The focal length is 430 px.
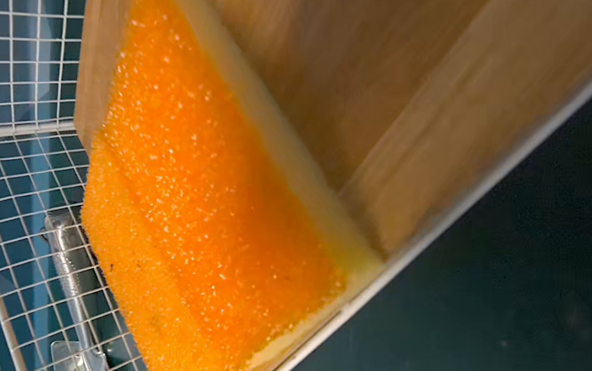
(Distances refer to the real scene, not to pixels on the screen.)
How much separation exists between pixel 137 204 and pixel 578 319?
14.9cm

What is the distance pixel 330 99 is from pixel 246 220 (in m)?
0.040

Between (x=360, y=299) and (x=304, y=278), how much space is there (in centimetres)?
3.3

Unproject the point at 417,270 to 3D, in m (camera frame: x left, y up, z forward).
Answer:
(-0.035, -0.024, 0.129)

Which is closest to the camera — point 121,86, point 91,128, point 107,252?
point 121,86

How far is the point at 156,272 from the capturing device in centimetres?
17.3

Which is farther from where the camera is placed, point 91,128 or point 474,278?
point 91,128

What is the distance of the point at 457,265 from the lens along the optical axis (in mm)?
120

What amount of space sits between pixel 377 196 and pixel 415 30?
0.124 feet

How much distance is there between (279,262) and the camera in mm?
120

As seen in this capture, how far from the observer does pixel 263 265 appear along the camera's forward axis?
125 mm

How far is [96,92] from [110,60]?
26 mm

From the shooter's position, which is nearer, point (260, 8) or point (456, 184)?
point (456, 184)

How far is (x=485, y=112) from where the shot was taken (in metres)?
0.098

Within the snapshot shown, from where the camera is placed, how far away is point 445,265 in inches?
4.82

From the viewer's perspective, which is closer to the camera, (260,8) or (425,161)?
(425,161)

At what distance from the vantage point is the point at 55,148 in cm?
28.1

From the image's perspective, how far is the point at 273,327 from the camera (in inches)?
4.92

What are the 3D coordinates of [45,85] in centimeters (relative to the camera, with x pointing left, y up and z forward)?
(15.3, 5.6, 25.4)

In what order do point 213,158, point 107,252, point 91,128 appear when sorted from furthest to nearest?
point 91,128
point 107,252
point 213,158

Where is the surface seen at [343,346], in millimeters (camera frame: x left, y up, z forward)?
(-17, -54, 153)

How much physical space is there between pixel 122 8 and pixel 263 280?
0.145 m

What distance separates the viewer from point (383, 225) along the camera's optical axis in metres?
0.118
